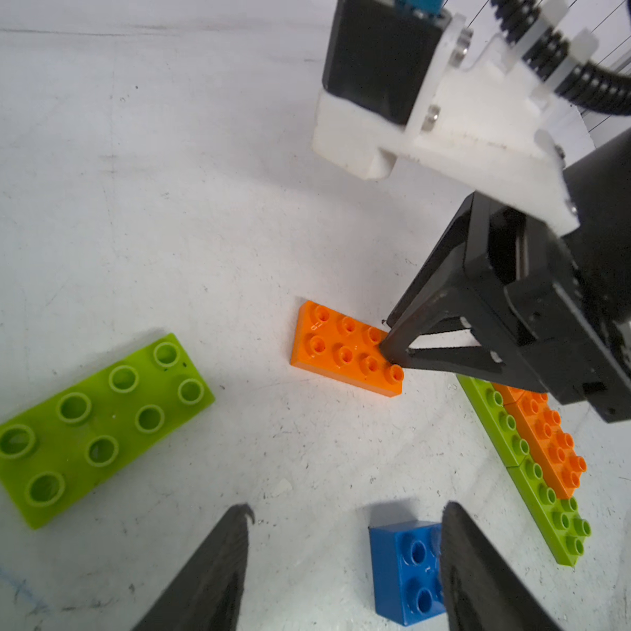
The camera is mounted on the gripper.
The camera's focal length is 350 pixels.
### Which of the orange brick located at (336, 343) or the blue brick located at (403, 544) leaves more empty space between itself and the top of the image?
the blue brick

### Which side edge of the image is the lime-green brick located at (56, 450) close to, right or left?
left

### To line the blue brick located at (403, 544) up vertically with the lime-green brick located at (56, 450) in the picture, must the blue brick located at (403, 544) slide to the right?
no

